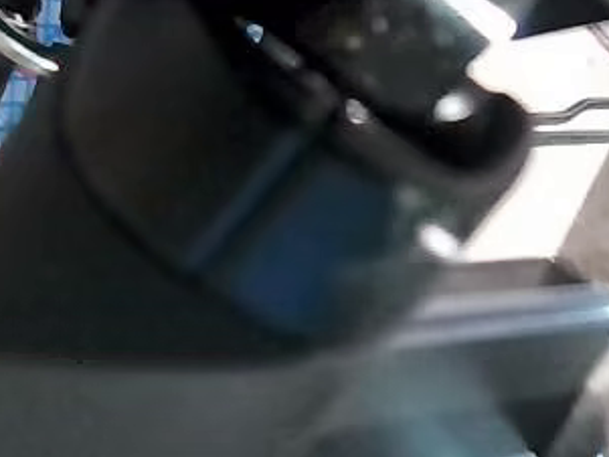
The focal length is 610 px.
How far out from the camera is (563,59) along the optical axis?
0.748 m

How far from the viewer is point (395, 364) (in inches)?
29.29

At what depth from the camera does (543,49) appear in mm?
725

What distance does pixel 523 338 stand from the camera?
812mm

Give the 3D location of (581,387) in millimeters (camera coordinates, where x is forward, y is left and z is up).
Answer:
(949, -391, -224)

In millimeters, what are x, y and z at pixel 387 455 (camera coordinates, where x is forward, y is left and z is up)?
(854, -105, -297)

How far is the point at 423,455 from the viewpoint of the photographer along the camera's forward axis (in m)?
0.890

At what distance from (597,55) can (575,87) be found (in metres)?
0.045

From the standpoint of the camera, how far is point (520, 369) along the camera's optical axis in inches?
33.69

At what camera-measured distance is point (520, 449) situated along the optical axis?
3.266 feet

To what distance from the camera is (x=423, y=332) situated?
2.432 ft

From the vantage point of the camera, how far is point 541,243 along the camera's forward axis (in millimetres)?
957

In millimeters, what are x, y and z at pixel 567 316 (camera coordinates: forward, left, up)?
(836, -331, -110)
